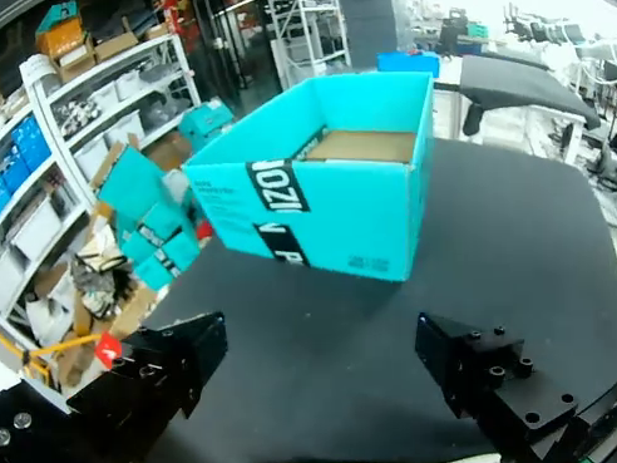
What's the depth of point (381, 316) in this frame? 10.8 in
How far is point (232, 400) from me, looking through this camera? 9.4 in
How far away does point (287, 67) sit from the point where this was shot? 127.0 in
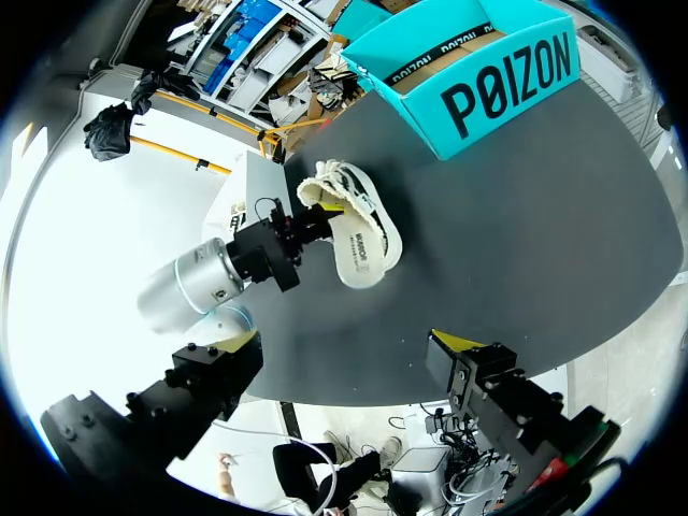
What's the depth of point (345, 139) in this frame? 19.5 in
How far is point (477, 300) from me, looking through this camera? 10.4 in
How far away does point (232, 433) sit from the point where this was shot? 41.1 in
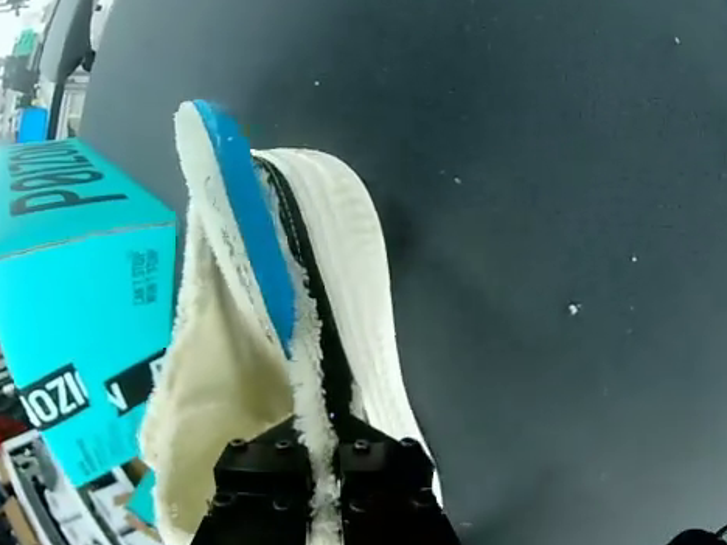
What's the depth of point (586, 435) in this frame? 4.4 in
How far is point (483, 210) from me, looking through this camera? 4.9 in
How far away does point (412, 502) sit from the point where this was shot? 2.5 in
